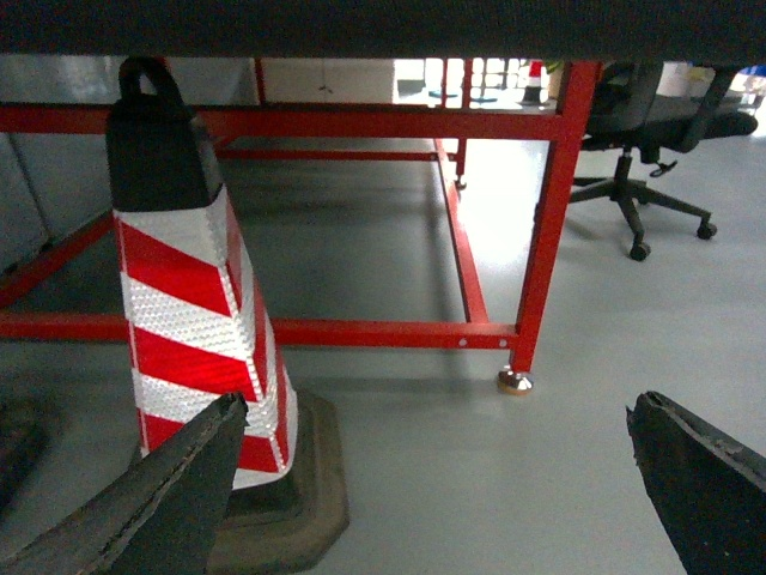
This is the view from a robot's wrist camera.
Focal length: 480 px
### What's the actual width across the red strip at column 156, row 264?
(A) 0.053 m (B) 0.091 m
(A) 0.053 m

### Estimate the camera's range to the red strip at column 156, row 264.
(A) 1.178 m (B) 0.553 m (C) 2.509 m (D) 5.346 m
(B) 0.553 m

